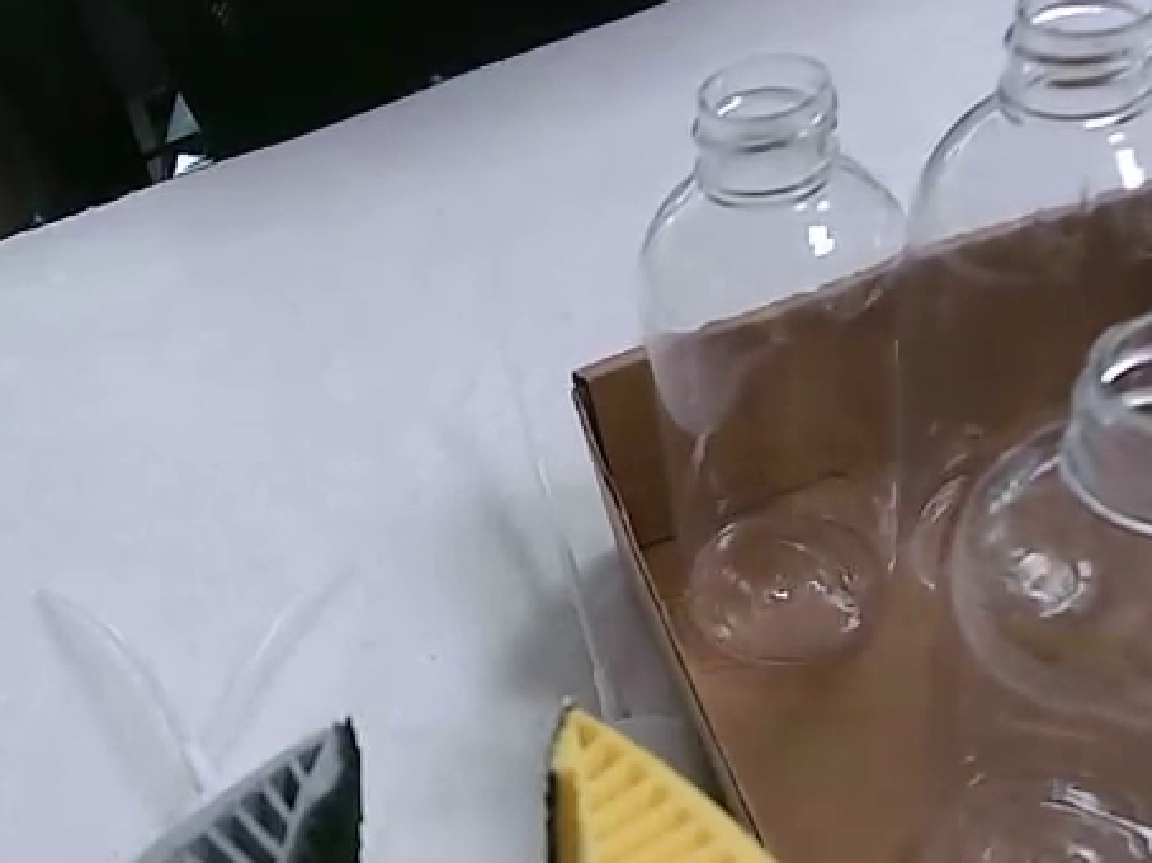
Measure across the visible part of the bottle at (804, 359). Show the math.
Real size ≈ 4.0 cm
Edge pixels: (647, 354), (890, 363)
Apparent size = √((890 - 647)² + (363 - 354)²) = 243 px
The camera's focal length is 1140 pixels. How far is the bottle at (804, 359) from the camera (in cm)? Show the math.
Distance = focal length · real size / apparent size = 1140 · 4.0 / 243 = 18.8 cm
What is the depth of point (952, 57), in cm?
34.5
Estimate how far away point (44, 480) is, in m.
0.334
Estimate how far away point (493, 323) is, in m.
0.325
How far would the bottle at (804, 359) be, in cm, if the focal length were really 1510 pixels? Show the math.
Distance = focal length · real size / apparent size = 1510 · 4.0 / 243 = 24.9 cm
